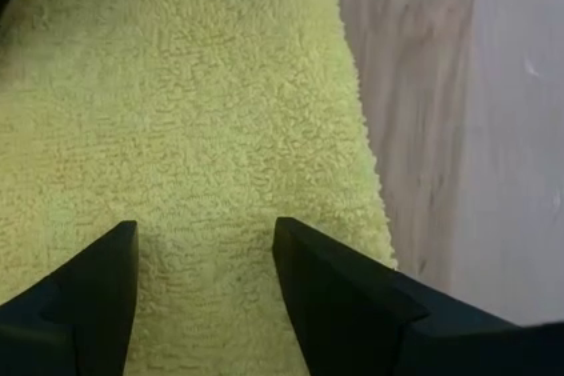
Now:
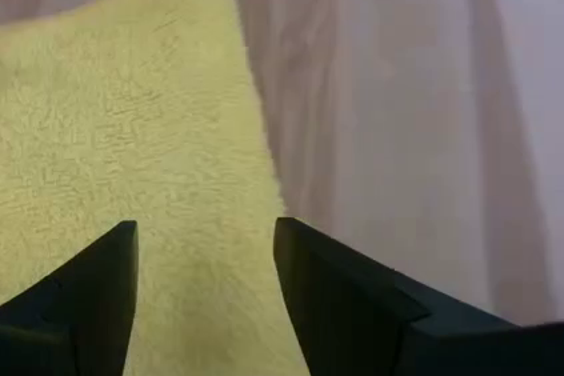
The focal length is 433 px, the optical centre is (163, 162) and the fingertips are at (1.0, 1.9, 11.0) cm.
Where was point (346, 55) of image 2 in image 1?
[482, 42]
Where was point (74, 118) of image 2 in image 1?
[119, 56]
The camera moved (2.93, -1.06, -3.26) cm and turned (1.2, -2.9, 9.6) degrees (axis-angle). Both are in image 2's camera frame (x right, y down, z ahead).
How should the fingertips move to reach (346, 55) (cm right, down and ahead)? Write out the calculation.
In image 1: (482, 42)
Lens distortion: small
Without the rotation = (482, 42) rotated by (-1.2, 2.9, -9.6) degrees = (490, -8)
Parallax in x = 490 - 346 = 144 px
Pixels from centre = 490 - 163 = 327 px
Depth = (focal length · move right - pixels from centre · move ahead) / parallax = (433 · 2.93 - 327 · (-3.26)) / 144 = (1268.69 - (-1066.02)) / 144 = 2334.71 / 144 = 16.2 cm
Right of the camera = (x - centre x) · depth / focal length = (346 - 163) · 16.2 / 433 = 6.8 cm
Down from the camera = (y - centre y) · depth / focal length = (55 - 162) · 16.2 / 433 = -4.0 cm
Offset = (right, down, depth) - fingertips = (6.8, -4.0, 16.2) - (1.0, 1.9, 11.0) = (5.8, -5.9, 5.2) cm
Between the fingers? no
